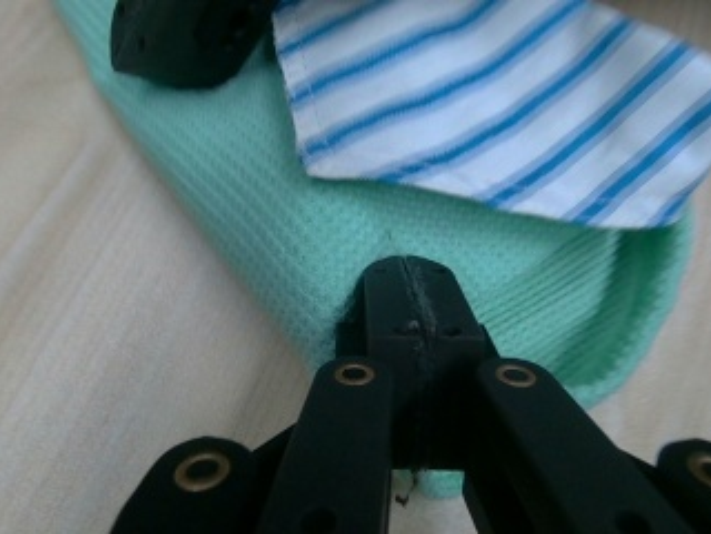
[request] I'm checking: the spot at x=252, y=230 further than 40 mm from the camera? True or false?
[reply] True.
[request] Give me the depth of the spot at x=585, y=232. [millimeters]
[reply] 110 mm.
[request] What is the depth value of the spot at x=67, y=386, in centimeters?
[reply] 11.2 cm.
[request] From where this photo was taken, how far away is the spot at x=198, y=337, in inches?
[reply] 4.6 in.
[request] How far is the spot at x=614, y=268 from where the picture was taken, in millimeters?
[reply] 112 mm.
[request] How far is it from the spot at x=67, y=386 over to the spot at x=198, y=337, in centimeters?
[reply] 3.1 cm.
